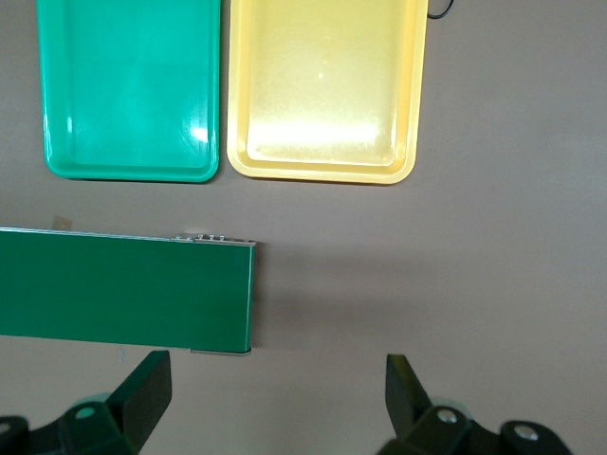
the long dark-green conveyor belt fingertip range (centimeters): 40.9
